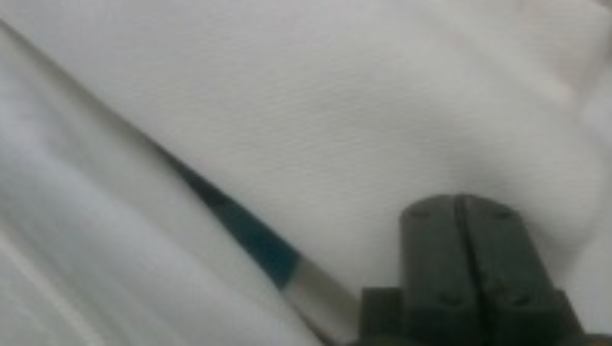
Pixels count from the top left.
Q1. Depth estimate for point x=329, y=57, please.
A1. 135 mm

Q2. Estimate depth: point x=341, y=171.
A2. 131 mm

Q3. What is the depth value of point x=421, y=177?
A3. 128 mm

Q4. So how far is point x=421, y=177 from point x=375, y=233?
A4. 14 mm

